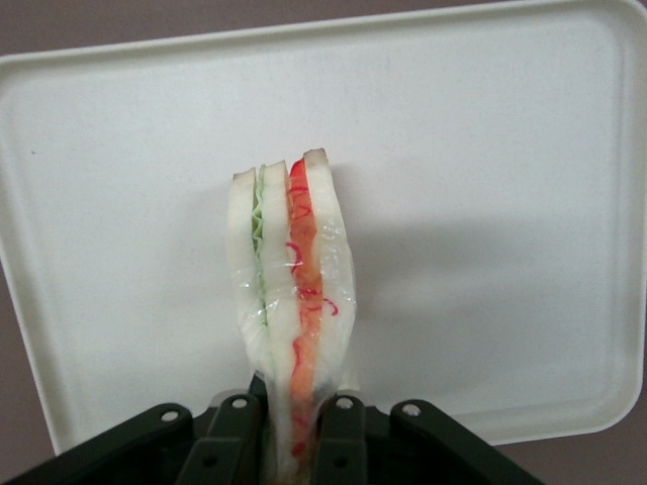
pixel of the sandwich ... (291,293)
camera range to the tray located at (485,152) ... 9.1 inches
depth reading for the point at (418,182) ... 9.2 inches
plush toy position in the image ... not in view
